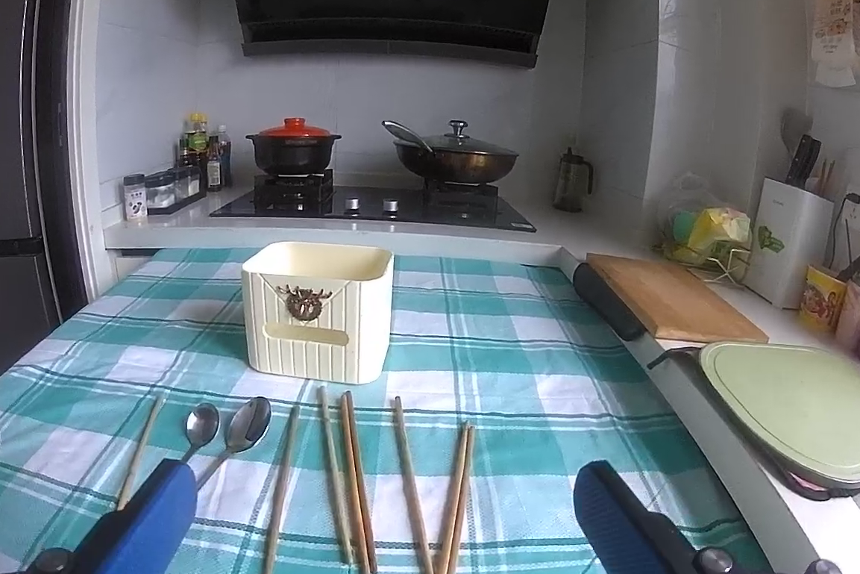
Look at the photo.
Operator: the depth at the wooden board at column 666, row 296?
Robot: 603 millimetres
Operator: Can I get the width of the cream utensil holder at column 318, row 303?
Robot: 166 millimetres
Operator: Where along the depth axis is the cream utensil holder at column 318, row 303, counting from the camera?
Robot: 478 millimetres
